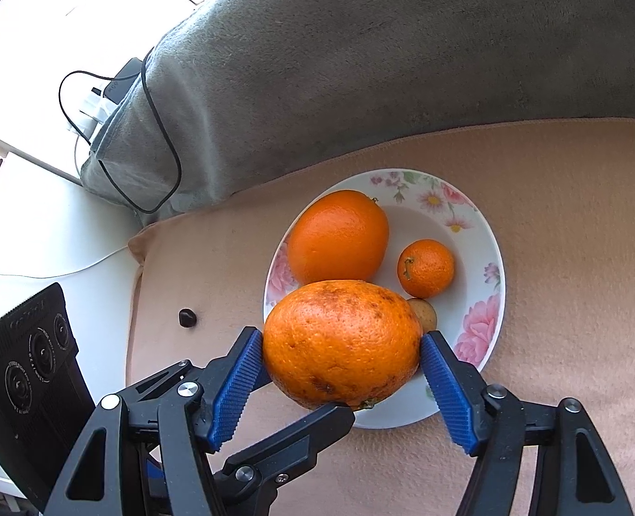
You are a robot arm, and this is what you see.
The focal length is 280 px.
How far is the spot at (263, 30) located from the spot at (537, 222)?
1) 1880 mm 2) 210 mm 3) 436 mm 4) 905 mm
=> 2) 210 mm
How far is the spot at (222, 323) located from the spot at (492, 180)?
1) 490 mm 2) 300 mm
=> 2) 300 mm
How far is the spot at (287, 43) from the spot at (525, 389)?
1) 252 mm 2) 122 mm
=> 1) 252 mm
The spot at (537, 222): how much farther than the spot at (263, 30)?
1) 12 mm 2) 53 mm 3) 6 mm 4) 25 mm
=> 4) 25 mm
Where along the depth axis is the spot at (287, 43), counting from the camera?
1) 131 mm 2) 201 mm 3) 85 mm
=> 1) 131 mm
